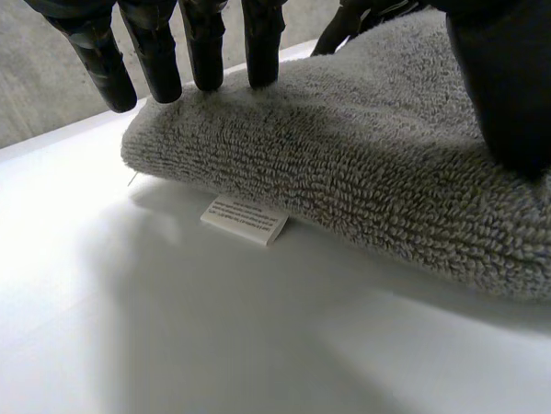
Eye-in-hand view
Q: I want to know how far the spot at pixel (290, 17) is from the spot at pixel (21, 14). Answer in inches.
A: Looks like 20.8 in.
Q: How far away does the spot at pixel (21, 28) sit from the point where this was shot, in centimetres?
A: Estimated at 52.4 cm.
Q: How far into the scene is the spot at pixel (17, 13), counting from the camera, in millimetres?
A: Estimated at 518 mm.
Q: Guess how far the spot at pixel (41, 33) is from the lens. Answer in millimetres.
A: About 540 mm from the camera.
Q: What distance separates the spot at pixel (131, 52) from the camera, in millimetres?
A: 624 mm.
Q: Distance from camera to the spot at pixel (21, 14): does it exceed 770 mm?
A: No
